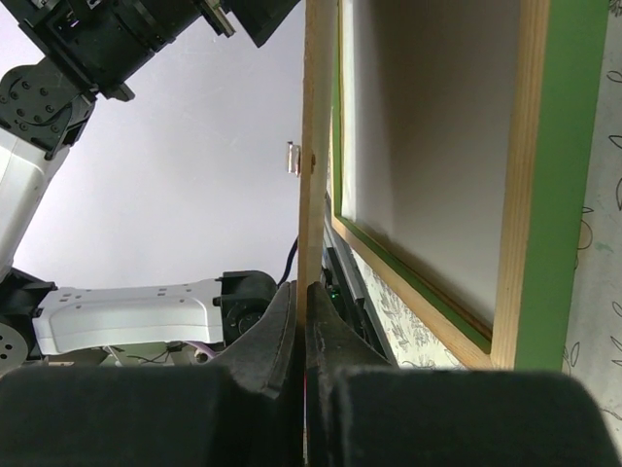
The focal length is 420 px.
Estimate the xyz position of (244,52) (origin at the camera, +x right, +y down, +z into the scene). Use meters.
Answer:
(-0.101, -0.274, 0.634)

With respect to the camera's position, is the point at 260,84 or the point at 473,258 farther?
the point at 260,84

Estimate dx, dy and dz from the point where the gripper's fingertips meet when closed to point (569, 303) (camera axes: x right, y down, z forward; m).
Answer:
(0.096, 0.005, 0.002)

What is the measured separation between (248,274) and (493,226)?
0.352 metres

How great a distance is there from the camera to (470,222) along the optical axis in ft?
0.692

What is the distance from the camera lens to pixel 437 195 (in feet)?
0.810

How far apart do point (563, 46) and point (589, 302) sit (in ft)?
0.274

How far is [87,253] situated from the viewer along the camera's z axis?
0.754 m

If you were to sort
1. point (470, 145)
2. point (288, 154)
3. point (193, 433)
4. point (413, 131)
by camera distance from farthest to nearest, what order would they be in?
point (288, 154)
point (413, 131)
point (470, 145)
point (193, 433)

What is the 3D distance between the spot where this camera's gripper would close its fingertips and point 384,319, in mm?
237

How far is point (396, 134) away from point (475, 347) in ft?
0.554

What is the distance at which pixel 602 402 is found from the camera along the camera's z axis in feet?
0.458

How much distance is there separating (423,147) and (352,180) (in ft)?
0.603

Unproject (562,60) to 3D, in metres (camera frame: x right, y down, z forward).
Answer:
(0.077, -0.053, 0.130)

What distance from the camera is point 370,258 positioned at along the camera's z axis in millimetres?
355

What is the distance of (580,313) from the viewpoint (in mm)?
147

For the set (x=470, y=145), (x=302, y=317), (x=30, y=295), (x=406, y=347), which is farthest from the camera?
(x=30, y=295)

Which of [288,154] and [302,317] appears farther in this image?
[288,154]

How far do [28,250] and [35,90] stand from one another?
0.490m

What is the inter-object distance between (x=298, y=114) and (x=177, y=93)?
0.194m

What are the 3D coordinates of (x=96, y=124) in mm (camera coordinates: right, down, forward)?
(-335, -171, 648)

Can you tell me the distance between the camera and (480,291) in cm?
20.8

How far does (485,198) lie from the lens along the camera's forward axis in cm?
19.7

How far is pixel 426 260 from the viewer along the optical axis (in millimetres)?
272

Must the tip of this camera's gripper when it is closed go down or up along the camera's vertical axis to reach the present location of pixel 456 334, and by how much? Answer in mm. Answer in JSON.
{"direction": "down", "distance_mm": 31}

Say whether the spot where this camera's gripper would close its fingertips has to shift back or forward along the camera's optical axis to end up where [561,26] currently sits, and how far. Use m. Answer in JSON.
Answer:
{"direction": "back", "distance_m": 0.021}

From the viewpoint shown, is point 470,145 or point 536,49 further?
point 470,145
